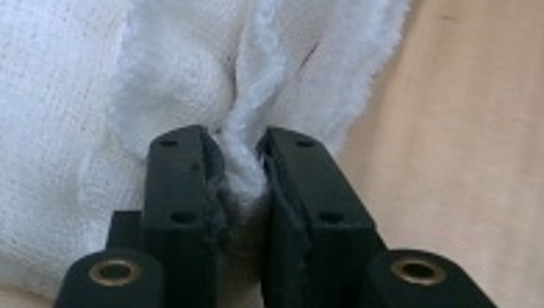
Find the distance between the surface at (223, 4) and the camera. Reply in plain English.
About 4.1 inches.
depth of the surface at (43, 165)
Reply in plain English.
The surface at (43, 165) sits about 3.7 inches away.
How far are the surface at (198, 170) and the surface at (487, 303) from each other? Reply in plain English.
Somewhere around 1.6 inches.
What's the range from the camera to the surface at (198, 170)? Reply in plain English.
3.4 inches or so.
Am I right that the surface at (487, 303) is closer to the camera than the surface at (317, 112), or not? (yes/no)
yes
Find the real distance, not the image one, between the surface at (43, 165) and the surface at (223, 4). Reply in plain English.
Estimated: 1.6 inches.
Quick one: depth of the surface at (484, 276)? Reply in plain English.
4.5 inches, roughly.
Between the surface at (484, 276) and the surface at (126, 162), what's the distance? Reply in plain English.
2.7 inches or so.
